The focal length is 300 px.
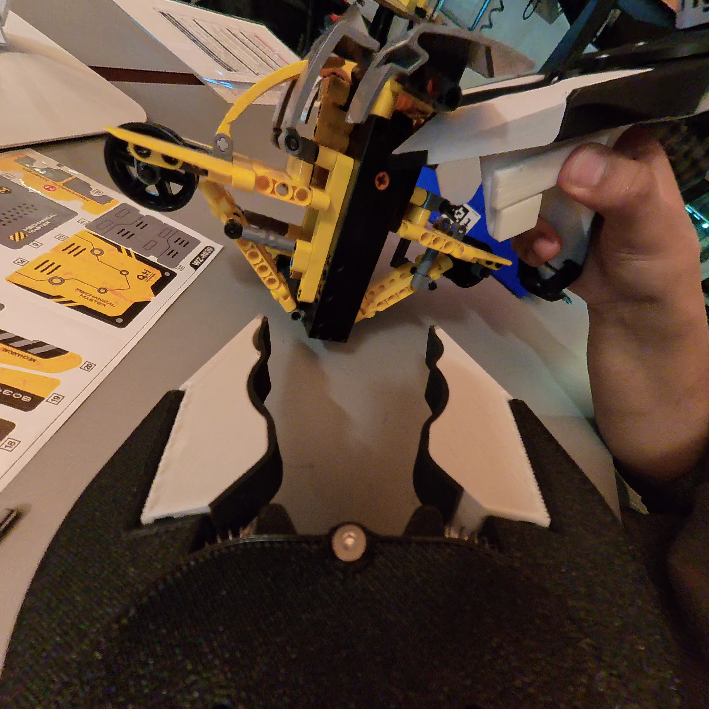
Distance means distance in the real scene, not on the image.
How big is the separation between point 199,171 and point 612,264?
0.744ft

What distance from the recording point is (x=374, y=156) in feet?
0.393

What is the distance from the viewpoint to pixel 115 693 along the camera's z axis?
3.7cm

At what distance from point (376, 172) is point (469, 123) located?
3.9 centimetres

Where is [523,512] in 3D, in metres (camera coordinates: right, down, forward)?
(0.035, 0.032, 0.061)

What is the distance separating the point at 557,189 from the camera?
163 millimetres

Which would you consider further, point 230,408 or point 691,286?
point 691,286

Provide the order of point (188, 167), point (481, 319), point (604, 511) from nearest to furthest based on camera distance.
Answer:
point (604, 511), point (188, 167), point (481, 319)

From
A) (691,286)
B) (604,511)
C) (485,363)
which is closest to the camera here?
(604,511)

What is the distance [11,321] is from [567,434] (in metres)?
0.401

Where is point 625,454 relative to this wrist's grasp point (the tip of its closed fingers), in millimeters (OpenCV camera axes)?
(251, 107, 123)

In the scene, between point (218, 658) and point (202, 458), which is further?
point (202, 458)

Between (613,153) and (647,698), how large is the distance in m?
0.178

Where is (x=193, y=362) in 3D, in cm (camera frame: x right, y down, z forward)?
(-8.8, 0.4, 16.3)

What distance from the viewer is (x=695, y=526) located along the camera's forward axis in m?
0.212

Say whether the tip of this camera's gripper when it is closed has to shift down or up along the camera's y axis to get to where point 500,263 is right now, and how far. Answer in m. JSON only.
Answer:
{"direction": "up", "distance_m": 0.037}

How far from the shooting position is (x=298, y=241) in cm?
13.9

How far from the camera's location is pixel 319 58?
3.74 inches

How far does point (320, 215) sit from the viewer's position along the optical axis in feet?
0.443

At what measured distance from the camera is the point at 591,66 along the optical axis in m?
0.143

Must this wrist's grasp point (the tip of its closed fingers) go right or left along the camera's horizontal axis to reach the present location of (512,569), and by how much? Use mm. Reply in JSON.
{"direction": "right", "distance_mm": 26}

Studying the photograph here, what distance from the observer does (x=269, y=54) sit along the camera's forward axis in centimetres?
46.5

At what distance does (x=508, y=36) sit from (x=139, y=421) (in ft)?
21.743

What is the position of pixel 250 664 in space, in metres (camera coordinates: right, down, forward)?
(-0.014, 0.041, 0.039)

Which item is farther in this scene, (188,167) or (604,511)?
(188,167)

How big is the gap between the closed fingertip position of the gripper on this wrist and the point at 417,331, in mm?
127

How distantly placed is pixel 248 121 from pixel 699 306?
0.425 metres
